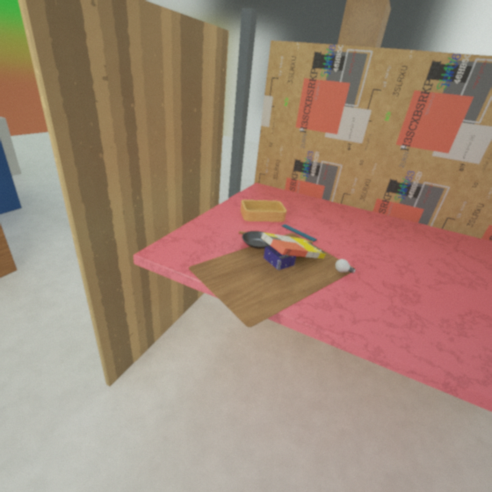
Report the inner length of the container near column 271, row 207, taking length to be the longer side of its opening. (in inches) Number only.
4.9
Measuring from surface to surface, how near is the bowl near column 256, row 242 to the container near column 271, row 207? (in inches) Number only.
4.1
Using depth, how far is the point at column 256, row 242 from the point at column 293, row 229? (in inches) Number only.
5.9
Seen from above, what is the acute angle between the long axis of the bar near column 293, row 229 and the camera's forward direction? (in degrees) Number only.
49
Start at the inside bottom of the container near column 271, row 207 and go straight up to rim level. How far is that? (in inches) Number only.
1.1
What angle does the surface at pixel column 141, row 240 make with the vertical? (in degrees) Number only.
0
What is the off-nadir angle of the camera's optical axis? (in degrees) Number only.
60
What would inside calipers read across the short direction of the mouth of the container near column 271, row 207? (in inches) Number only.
3.2
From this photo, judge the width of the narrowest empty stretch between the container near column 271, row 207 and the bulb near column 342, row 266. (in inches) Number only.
10.6
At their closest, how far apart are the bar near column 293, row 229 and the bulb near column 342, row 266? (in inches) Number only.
5.1
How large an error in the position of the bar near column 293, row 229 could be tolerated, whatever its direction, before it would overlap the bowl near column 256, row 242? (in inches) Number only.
4.2
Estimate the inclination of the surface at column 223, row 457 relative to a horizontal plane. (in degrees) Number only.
0
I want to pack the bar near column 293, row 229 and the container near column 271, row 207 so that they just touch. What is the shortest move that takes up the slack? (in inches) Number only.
0.9
